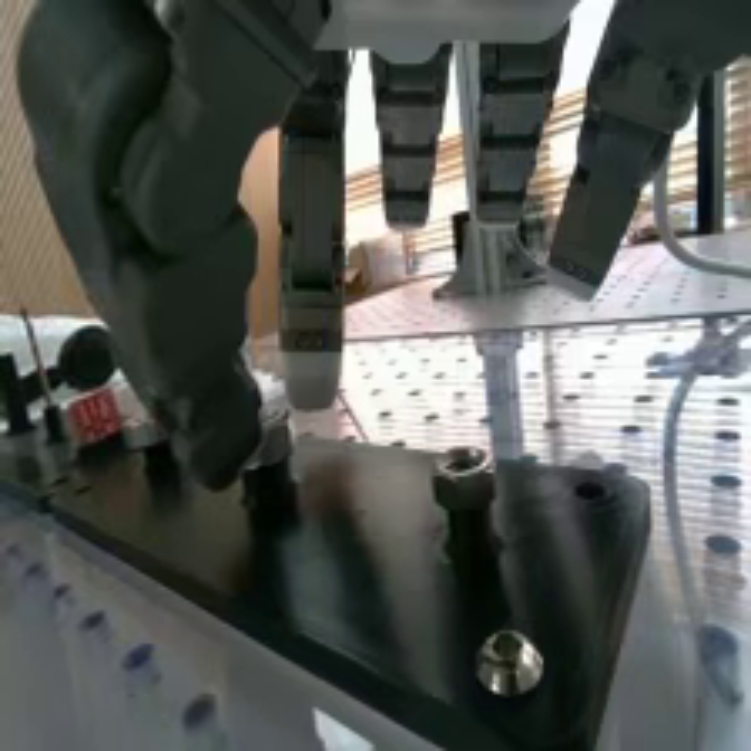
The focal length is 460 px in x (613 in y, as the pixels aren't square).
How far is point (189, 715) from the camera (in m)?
0.082
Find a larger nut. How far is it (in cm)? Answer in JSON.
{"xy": [464, 477], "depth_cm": 9.0}
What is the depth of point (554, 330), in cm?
28.6
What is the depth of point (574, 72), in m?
2.330
